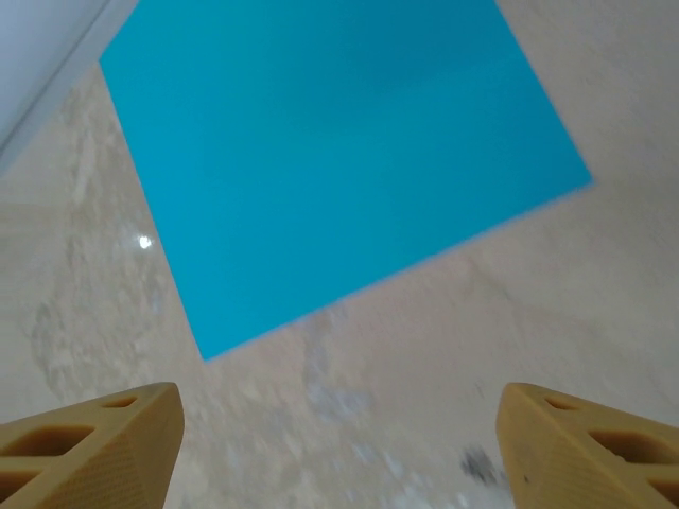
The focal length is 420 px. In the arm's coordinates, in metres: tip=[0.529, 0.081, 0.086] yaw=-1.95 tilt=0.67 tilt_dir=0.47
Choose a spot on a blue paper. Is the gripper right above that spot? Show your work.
Blue paper: pixel (321, 143)
Spot straight below the gripper: (437, 338)
Error right in the picture: about -0.047 m
Error up in the picture: about 0.075 m
Picture right, in the arm's axes = (cos(yaw), sin(yaw)) = (cos(-1.95), sin(-1.95)) = (-0.370, -0.929)
Picture up, in the arm's axes = (-sin(yaw), cos(yaw)) = (0.929, -0.370)
Move = error right * picture right + error up * picture up = -0.047 * (-0.370, -0.929) + 0.075 * (0.929, -0.370) = (0.087, 0.016) m
Target = tip + move = (0.529, 0.081) + (0.087, 0.016) = (0.616, 0.097) m
Length of the move = sqrt(0.087^2 + 0.016^2) = 0.088 m
Lined up (within 0.02 m)? 0.088 >= 0.02, so no
